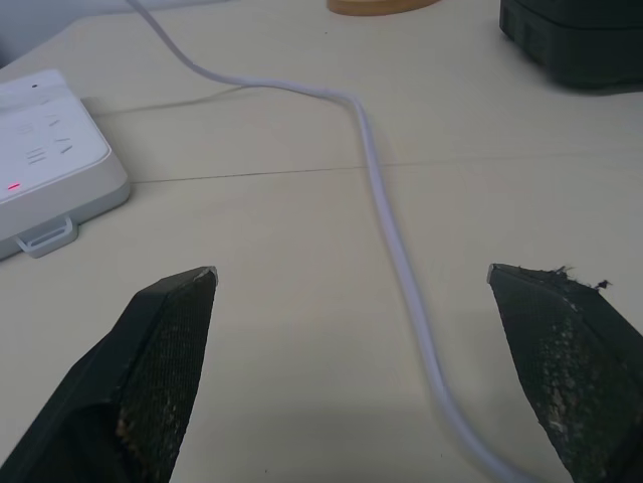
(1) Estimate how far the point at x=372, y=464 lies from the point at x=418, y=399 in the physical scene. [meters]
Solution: 0.024 meters
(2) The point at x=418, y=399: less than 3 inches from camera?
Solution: no
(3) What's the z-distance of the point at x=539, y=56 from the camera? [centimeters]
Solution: 26.0 centimeters
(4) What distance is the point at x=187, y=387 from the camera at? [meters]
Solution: 0.079 meters
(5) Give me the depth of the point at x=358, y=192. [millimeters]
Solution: 201 millimeters
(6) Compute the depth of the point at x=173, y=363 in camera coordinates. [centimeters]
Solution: 7.3 centimeters
